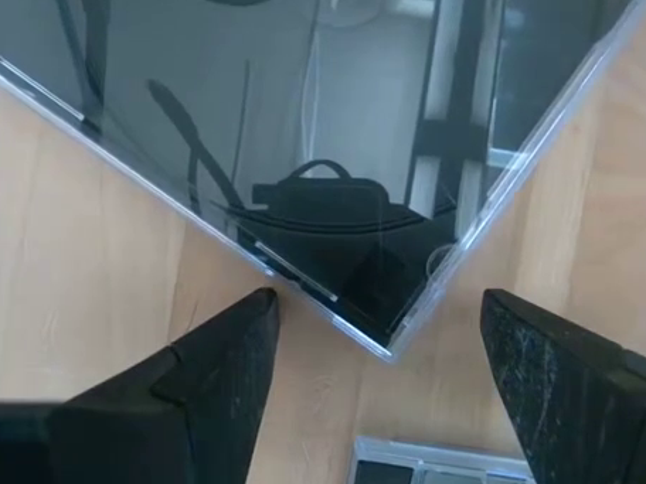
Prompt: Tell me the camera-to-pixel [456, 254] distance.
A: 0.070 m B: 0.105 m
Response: B

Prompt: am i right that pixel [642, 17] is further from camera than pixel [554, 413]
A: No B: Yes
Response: B

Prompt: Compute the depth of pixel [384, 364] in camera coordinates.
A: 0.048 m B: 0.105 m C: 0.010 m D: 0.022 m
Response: B

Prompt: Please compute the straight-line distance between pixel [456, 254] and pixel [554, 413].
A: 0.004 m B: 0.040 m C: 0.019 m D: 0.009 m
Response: B

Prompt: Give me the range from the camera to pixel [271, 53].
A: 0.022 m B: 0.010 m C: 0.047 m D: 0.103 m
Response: D

